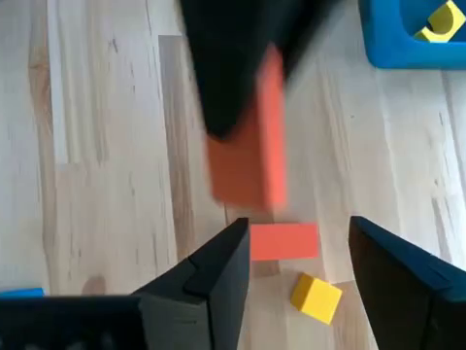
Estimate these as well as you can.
the yellow block at (x=316, y=297) sideways correction	2.5 centimetres right
forward TCP travel left to the red-orange bar block at (x=281, y=241)	13.1 centimetres
gripper-frame up/down to the red-orange bar block at (x=281, y=241)	8.8 centimetres down
sideways alignment to the red-orange bar block at (x=281, y=241)	0.4 centimetres left
the yellow block at (x=316, y=297) forward distance from tips along the gripper's pointing direction	11.6 centimetres
Vertical end effector aim correction toward the yellow block at (x=316, y=297) (wrist cam)	down
